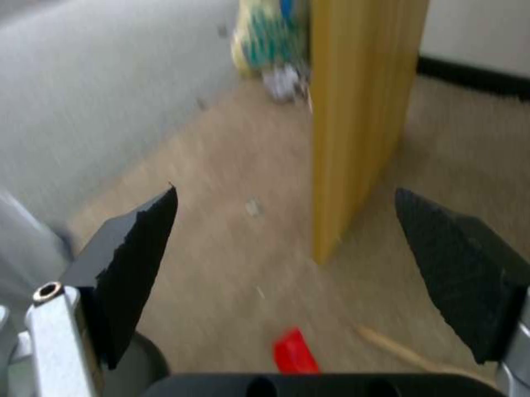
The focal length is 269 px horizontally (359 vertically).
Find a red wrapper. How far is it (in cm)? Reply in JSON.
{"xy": [295, 350], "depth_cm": 43.1}
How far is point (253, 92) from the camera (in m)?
0.967
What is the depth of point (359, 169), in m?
0.500
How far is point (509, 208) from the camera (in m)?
0.550
